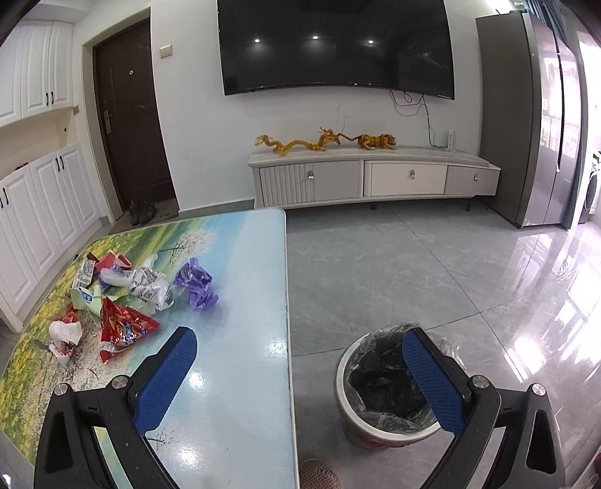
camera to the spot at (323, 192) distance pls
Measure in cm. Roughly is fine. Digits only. 137
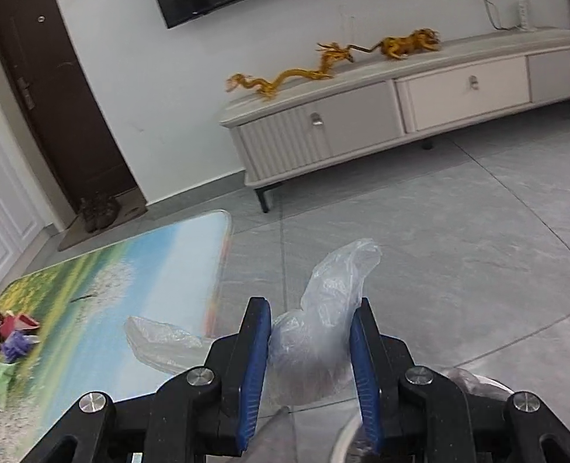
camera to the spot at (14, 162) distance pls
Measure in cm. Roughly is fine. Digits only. 196
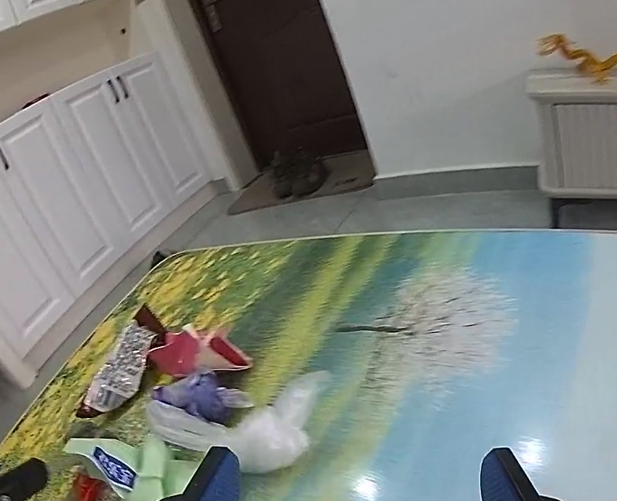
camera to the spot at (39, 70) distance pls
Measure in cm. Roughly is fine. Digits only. 182
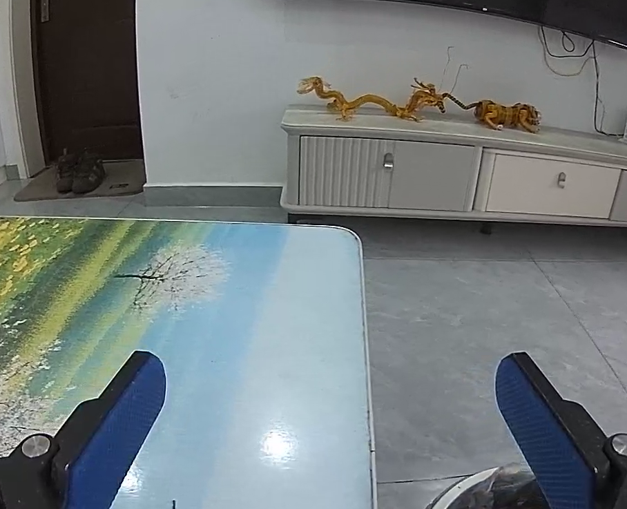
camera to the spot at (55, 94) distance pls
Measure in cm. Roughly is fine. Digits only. 202
